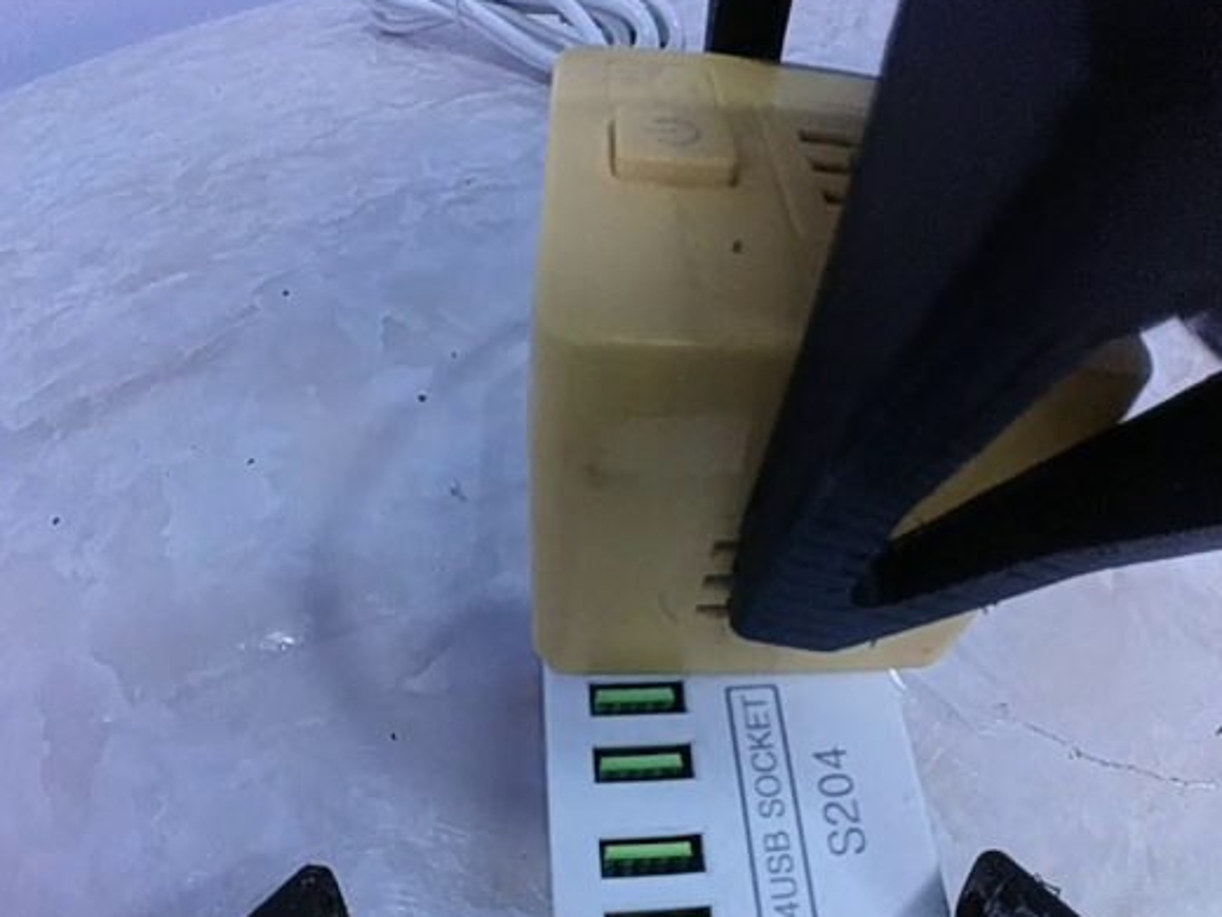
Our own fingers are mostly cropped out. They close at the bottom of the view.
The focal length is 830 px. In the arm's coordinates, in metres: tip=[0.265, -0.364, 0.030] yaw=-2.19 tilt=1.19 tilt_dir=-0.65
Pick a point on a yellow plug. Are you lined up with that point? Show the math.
Yellow plug: at (663, 382)
Going straight down, the gripper lands at: (652, 908)
Error right in the picture: about -0.004 m
Error up in the picture: about 0.025 m
Picture right, in the arm's axes = (cos(yaw), sin(yaw)) = (cos(-2.19), sin(-2.19)) = (-0.580, -0.814)
Picture up, in the arm's axes = (-sin(yaw), cos(yaw)) = (0.814, -0.580)
Move = error right * picture right + error up * picture up = -0.004 * (-0.580, -0.814) + 0.025 * (0.814, -0.580) = (0.023, -0.011) m
Goal = tip + move = (0.265, -0.364) + (0.023, -0.011) = (0.288, -0.375) m
Length of the move = sqrt(0.023^2 + (-0.011)^2) = 0.025 m
Lined up (within 0.02 m)? 0.025 >= 0.02, so no
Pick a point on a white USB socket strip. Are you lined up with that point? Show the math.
White USB socket strip: at (746, 875)
Going straight down, the gripper lands at: (652, 908)
Error right in the picture: about 0.010 m
Error up in the picture: about 0.003 m
Picture right, in the arm's axes = (cos(yaw), sin(yaw)) = (cos(-2.19), sin(-2.19)) = (-0.580, -0.814)
Picture up, in the arm's axes = (-sin(yaw), cos(yaw)) = (0.814, -0.580)
Move = error right * picture right + error up * picture up = 0.010 * (-0.580, -0.814) + 0.003 * (0.814, -0.580) = (-0.003, -0.010) m
Goal = tip + move = (0.265, -0.364) + (-0.003, -0.010) = (0.262, -0.374) m
Length of the move = sqrt((-0.003)^2 + (-0.010)^2) = 0.010 m
Lined up (within 0.02 m)? 0.010 < 0.02, so yes
